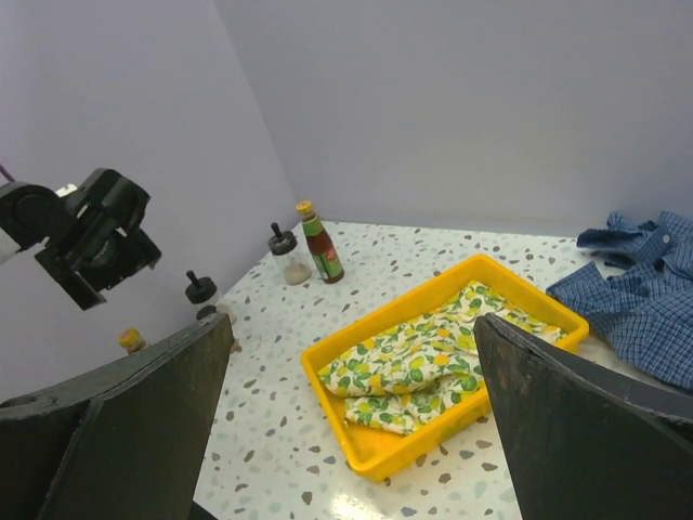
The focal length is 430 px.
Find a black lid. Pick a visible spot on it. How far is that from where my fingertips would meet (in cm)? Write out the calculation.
Where the fingertips would meet: pixel (351, 318), depth: about 14.9 cm
Black lid: pixel (200, 289), depth: about 87.3 cm
Ahead = object depth - fingertip depth = 87.3 - 14.9 = 72.4 cm
Right of the fingertips: about -31.5 cm
Down from the fingertips: about 3.0 cm
Straight-line distance = sqrt(ahead^2 + right^2 + down^2) = sqrt(72.4^2 + (-31.5)^2 + 3.0^2) = 79.0 cm
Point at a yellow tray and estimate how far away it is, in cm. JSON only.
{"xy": [376, 459], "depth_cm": 51.5}
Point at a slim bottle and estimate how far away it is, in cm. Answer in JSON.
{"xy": [330, 270], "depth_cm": 91.5}
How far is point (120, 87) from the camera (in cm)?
82.4
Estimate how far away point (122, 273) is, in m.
0.616
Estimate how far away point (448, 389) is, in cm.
57.8
